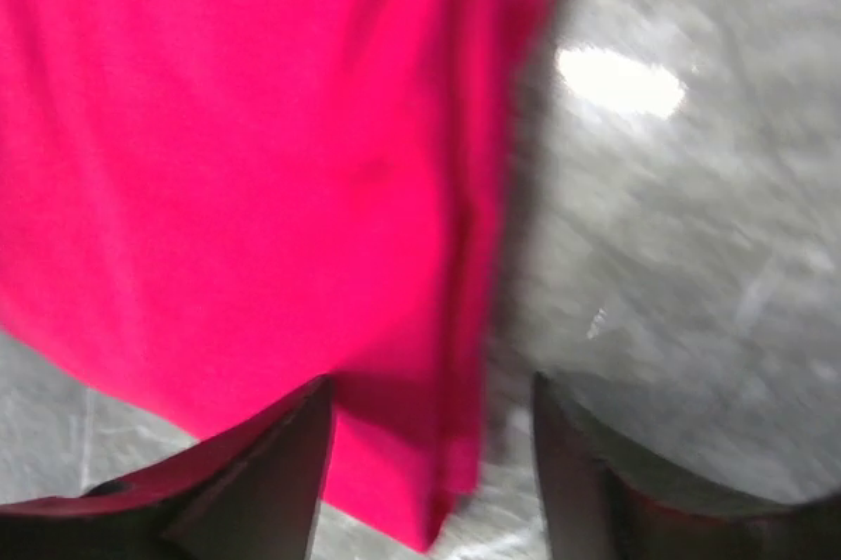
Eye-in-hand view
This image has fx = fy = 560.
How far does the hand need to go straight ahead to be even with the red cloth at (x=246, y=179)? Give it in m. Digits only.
0.045

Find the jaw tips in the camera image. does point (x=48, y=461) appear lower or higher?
lower

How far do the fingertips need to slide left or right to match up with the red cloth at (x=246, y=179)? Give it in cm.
5.1 left

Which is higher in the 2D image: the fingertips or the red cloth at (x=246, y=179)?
the red cloth at (x=246, y=179)

